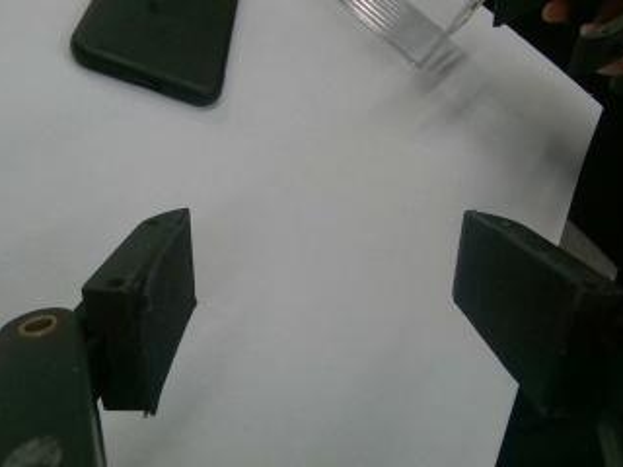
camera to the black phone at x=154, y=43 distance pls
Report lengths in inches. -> 8.7
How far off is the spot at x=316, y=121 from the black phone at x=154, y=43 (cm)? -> 10.2
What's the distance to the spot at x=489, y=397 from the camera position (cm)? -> 21.7
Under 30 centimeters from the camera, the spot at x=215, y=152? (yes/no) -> yes
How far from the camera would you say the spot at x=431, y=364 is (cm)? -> 21.1
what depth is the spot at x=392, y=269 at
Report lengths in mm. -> 231
